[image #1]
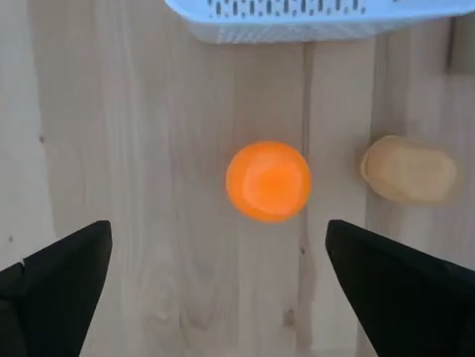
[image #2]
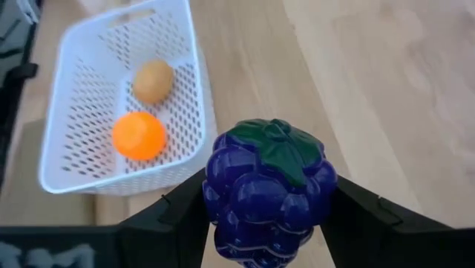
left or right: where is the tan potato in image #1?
right

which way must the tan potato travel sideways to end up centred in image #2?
right

